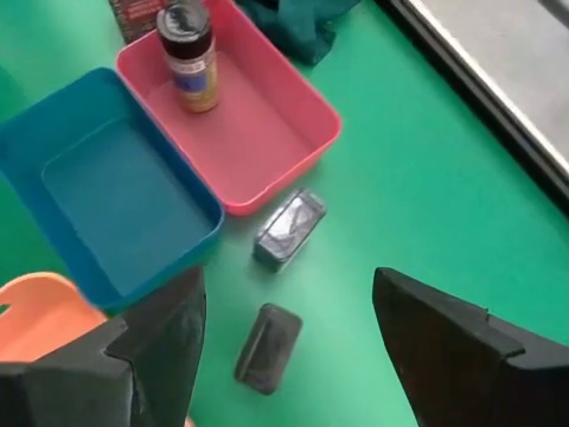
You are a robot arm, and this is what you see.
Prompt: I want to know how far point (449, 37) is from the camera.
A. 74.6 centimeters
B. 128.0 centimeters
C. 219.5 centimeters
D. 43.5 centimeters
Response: D. 43.5 centimeters

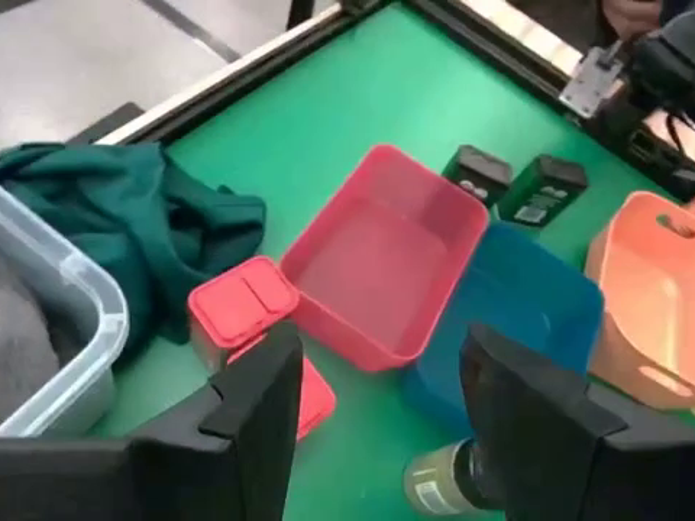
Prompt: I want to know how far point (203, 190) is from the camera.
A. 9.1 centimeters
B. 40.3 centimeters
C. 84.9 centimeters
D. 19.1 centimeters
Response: B. 40.3 centimeters

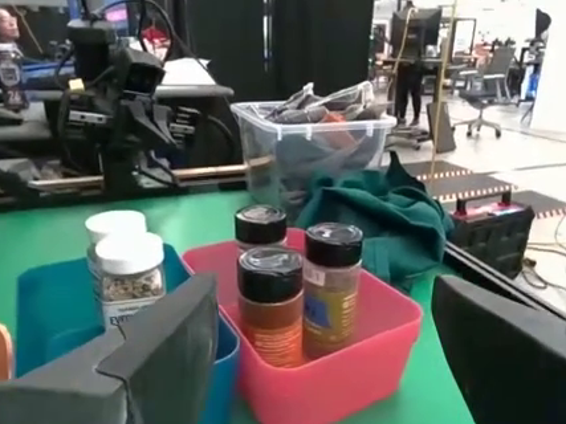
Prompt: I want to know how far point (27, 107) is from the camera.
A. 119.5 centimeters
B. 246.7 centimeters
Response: A. 119.5 centimeters

